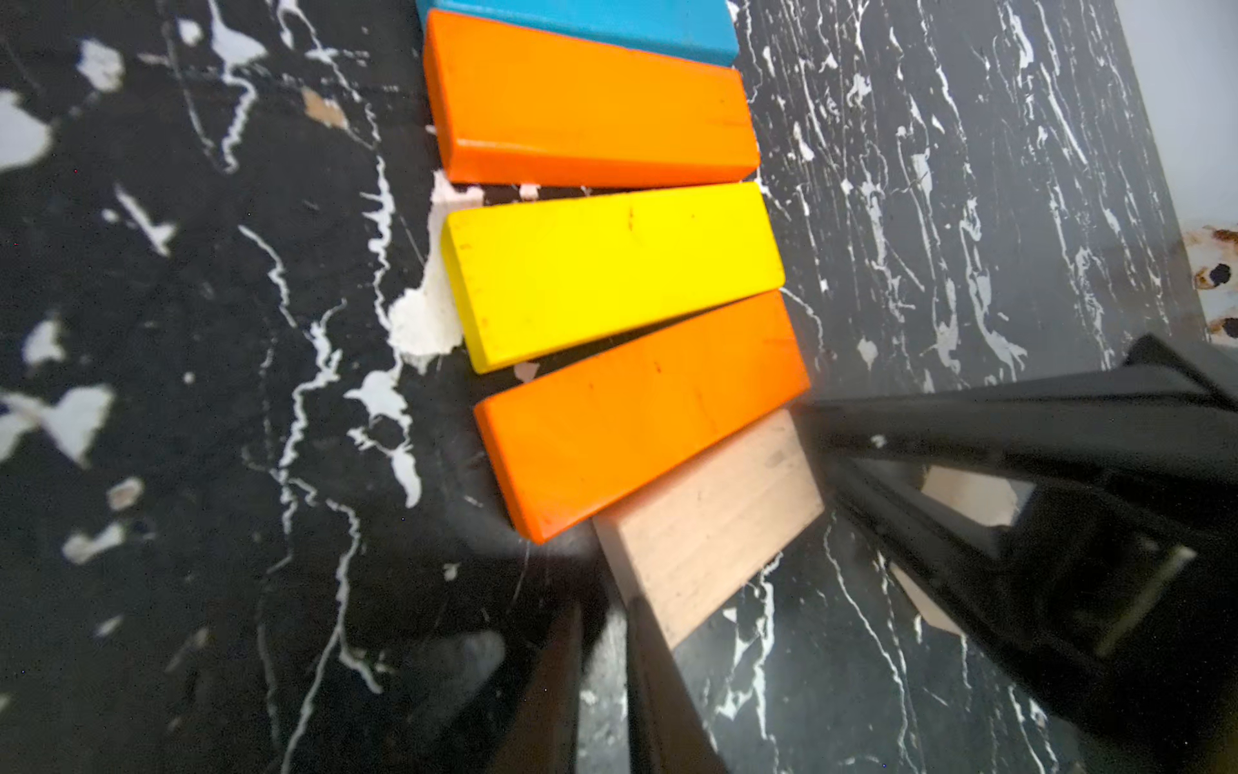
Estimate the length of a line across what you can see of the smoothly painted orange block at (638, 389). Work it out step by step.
Real size: about 2.8 cm
Edge pixels: (620, 345), (671, 469)
Size in pixels = sqrt((671 - 620)^2 + (469 - 345)^2) = 134 px
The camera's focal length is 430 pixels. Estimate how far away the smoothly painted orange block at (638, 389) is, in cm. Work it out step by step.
Distance from the camera = focal length * real size / size in pixels = 430 * 2.8 / 134 = 9.0 cm
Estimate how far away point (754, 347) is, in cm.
11.3
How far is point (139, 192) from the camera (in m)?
0.08
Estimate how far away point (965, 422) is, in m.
0.09
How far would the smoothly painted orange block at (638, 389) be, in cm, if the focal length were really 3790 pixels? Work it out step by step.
Distance from the camera = focal length * real size / size in pixels = 3790 * 2.8 / 134 = 79.2 cm
